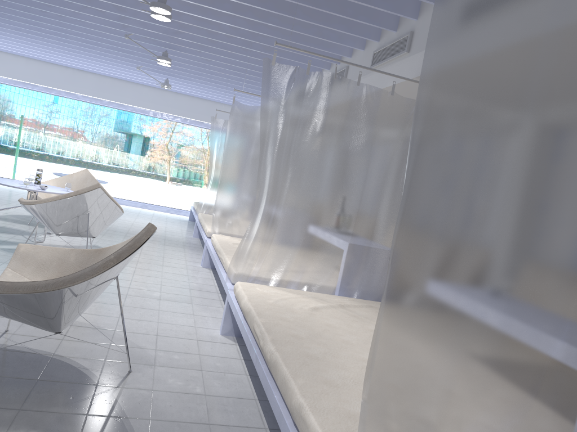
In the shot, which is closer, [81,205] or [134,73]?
[81,205]

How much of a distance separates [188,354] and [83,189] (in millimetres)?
2181

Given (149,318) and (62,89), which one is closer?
(149,318)

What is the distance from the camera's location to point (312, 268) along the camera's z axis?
11.6 feet

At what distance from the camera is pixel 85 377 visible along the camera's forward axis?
7.70 feet

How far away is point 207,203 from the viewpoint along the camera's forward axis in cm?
764

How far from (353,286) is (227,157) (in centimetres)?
245

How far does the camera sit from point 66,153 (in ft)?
37.3

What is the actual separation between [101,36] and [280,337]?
559 cm

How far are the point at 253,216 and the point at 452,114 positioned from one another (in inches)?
92.8

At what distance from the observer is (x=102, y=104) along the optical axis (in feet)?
32.6

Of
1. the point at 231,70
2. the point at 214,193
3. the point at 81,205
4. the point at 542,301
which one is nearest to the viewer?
the point at 542,301

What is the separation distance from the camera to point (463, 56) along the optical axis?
117 cm

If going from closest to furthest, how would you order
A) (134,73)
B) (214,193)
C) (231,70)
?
(231,70), (214,193), (134,73)

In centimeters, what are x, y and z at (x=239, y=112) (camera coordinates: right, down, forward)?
(-54, -113, 544)

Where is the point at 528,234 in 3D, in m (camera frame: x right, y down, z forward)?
(0.62, 0.05, 1.28)

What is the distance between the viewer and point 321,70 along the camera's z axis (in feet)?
19.8

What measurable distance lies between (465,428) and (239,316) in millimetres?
1664

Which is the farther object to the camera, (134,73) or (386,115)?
(134,73)

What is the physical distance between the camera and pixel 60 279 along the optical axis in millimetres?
2041

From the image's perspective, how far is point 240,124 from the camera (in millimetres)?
5453

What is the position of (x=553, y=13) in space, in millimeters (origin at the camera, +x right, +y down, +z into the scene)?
(664, -510, 1253)

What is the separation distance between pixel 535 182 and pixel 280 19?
145 inches
